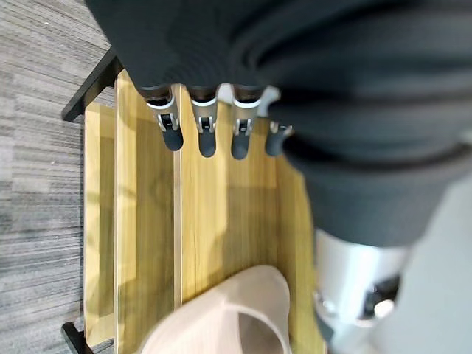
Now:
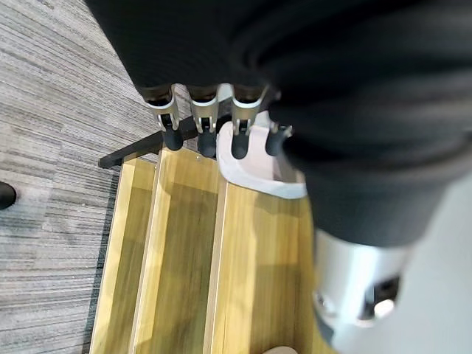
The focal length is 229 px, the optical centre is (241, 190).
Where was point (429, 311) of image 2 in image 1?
hidden
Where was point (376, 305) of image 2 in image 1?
on the gripper
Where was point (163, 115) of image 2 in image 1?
on the gripper
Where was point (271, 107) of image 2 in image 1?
on the gripper
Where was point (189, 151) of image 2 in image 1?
hidden
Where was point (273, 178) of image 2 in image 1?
hidden
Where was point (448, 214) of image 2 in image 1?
hidden
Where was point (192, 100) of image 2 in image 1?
on the gripper
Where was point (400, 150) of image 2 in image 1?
on the gripper
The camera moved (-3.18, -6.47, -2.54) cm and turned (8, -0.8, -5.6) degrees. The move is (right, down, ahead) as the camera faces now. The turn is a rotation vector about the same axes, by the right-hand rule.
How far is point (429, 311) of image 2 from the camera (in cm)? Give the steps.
In image 1: hidden, so can't triangulate
Estimated depth ≈ 28.9 cm
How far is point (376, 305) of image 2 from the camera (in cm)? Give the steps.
In image 1: it moves with the camera, so can't triangulate
Estimated depth ≈ 5.5 cm
